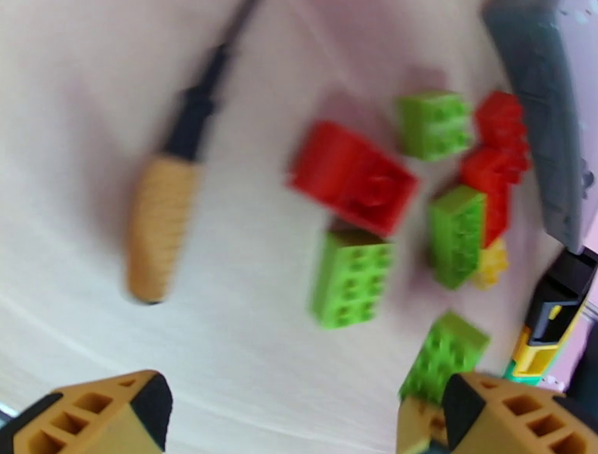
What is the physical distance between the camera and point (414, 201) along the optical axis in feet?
0.593

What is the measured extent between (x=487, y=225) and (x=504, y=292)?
7.10 inches

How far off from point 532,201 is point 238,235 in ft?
0.961

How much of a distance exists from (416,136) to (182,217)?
11.3 cm

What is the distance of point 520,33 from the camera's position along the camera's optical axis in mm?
127

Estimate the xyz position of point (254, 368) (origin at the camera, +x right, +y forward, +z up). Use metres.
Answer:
(-0.026, 0.178, -0.083)

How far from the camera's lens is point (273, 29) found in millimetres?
110

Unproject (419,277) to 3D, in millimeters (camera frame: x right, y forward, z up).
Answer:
(83, 213, -35)

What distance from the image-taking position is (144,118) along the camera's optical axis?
10.4 centimetres

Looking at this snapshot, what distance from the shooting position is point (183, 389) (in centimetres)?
16.1

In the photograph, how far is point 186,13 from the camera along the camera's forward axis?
0.093 m

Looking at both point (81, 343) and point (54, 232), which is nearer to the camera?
point (54, 232)

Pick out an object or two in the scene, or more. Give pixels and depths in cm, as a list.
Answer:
- wooden-handled screwdriver [158,217]: 10.1 cm
- green lego [445,353]: 14.6 cm

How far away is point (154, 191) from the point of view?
0.099 metres

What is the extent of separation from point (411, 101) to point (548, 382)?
87.6cm

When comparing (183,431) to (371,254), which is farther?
(183,431)

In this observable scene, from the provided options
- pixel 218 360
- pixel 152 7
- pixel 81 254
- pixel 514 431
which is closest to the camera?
pixel 514 431

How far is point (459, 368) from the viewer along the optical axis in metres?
0.140
